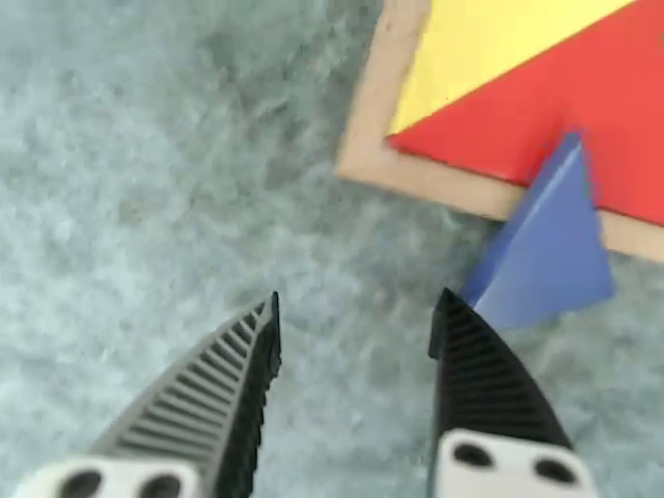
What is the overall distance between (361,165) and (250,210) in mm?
34

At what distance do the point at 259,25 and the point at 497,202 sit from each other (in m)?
0.077

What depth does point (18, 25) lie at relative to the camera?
118 millimetres

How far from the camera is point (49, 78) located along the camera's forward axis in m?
0.122

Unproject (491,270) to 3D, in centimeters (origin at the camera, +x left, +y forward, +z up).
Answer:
(-4.4, 12.9, -0.6)

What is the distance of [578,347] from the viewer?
0.147 metres

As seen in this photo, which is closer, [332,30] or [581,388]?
[332,30]

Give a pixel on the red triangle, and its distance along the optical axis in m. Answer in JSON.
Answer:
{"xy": [560, 104], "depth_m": 0.115}

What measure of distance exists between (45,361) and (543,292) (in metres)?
0.153

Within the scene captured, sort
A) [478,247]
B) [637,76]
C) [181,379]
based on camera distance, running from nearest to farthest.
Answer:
[181,379] < [637,76] < [478,247]

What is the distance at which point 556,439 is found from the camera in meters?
0.078

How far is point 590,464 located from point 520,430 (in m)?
0.109

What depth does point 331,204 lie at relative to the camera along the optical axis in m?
0.132

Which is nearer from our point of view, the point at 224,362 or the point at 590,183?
the point at 224,362

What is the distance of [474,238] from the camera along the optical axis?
0.445 feet

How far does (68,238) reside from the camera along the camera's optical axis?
136mm

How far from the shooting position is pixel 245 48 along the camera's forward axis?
4.70 inches

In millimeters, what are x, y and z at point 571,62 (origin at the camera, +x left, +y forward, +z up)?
(-57, 112, 45)
